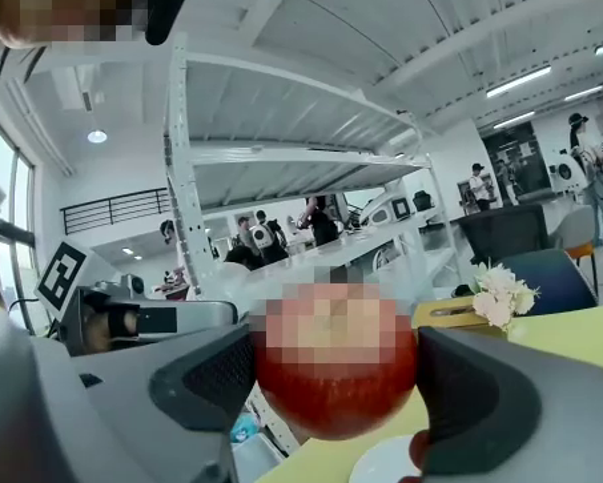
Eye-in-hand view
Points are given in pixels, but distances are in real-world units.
I'm wondering how far point [200, 221] is from point [226, 123].
Answer:
0.813 meters or so.
Is it the case that point [197, 161] is closer to the camera than point [332, 128]? Yes or no?
Answer:
yes
How far from the camera would you say point [338, 84] is?
Answer:
The depth is 1.832 meters.
quick q: point [226, 123] under 2.3 meters from the cam? Yes or no?
Answer:
yes
